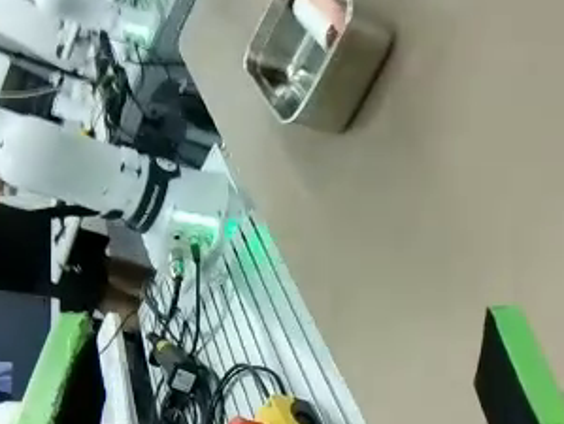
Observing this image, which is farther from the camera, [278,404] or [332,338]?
[278,404]

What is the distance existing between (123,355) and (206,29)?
2.167 ft

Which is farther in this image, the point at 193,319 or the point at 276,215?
the point at 193,319

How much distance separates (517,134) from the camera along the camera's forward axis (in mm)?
423

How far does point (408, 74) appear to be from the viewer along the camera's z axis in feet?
1.791

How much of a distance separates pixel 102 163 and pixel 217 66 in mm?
247

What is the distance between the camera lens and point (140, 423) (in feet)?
3.839

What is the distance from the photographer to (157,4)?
2261 mm

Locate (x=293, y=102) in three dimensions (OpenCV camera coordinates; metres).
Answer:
(0.011, -0.106, 0.657)

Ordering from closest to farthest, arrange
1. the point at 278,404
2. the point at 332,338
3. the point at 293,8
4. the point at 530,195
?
the point at 530,195
the point at 332,338
the point at 293,8
the point at 278,404

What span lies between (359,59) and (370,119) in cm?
5.3

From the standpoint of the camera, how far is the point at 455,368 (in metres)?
0.418

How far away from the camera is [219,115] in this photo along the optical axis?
896mm

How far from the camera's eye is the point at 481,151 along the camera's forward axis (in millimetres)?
448

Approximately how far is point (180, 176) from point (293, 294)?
12.98 inches

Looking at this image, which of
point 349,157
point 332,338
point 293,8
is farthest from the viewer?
point 293,8

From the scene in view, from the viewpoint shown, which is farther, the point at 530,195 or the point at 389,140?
the point at 389,140

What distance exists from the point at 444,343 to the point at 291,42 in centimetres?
40.4

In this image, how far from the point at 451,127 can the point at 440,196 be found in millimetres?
53

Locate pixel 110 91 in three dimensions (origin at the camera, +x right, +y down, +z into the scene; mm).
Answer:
(-604, -416, 2322)

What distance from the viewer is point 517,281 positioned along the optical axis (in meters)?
0.392

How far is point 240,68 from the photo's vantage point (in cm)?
88.2

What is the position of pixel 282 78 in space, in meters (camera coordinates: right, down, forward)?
(0.000, -0.142, 0.719)
